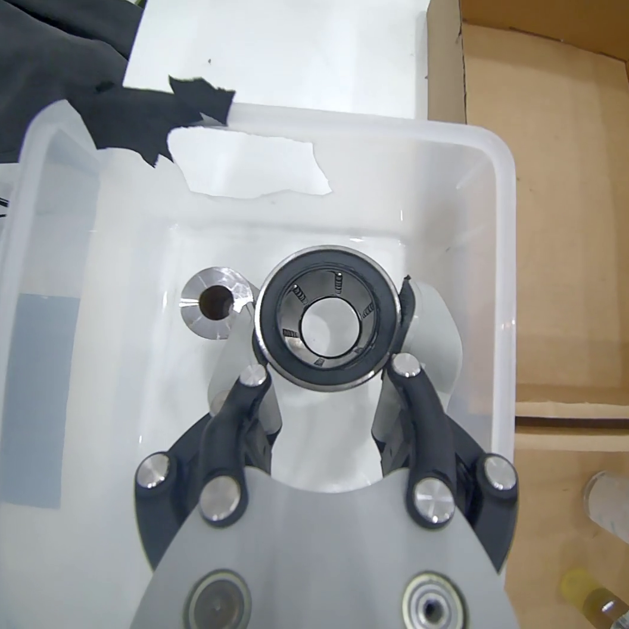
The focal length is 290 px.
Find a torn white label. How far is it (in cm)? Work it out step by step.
Pixel: (221, 162)
Edge pixels: (172, 157), (323, 174)
Span in pixels = √((323 - 172)² + (174 - 157)²) = 152 px
Physical span ≈ 7.2 cm
Depth = focal length · physical span / span in pixels = 290 · 7.2 / 152 = 13.7 cm
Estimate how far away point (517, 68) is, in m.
0.228
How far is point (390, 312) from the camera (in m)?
0.105
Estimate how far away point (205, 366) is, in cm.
19.1
